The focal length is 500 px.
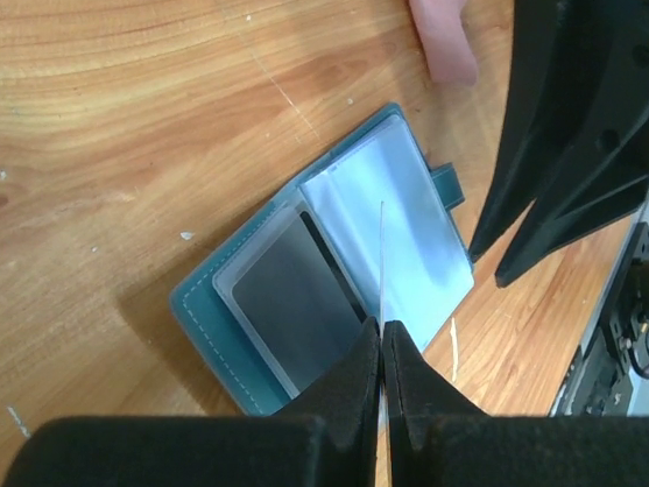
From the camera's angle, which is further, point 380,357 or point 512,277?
point 512,277

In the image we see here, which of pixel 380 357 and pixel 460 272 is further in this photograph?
pixel 460 272

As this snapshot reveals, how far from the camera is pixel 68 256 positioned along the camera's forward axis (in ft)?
0.484

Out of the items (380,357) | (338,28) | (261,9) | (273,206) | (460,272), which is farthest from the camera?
(460,272)

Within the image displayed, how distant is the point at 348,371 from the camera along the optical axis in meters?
0.099

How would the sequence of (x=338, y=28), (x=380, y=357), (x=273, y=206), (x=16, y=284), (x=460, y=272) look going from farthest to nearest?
1. (x=460, y=272)
2. (x=338, y=28)
3. (x=273, y=206)
4. (x=16, y=284)
5. (x=380, y=357)

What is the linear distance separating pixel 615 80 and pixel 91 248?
17.9 centimetres

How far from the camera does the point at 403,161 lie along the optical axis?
0.758 feet

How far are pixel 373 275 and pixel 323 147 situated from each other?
5.8cm

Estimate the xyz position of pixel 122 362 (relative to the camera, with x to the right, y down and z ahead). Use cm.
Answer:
(-5.8, 3.5, 15.3)

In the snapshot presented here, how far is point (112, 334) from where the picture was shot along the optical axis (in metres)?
0.152

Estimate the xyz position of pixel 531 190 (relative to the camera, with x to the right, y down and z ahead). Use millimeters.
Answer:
(98, -25, 229)

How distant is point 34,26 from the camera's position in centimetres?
14.9

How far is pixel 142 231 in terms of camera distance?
0.532ft

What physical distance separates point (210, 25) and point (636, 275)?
46.7 centimetres

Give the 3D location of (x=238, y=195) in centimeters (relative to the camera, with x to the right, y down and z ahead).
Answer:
(-3.0, -1.7, 18.6)

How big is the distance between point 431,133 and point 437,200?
51 millimetres

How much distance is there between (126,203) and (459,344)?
0.186 metres

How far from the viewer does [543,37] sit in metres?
0.188

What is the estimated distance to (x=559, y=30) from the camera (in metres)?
0.184

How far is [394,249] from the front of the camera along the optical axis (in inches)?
8.77

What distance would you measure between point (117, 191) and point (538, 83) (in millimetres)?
159
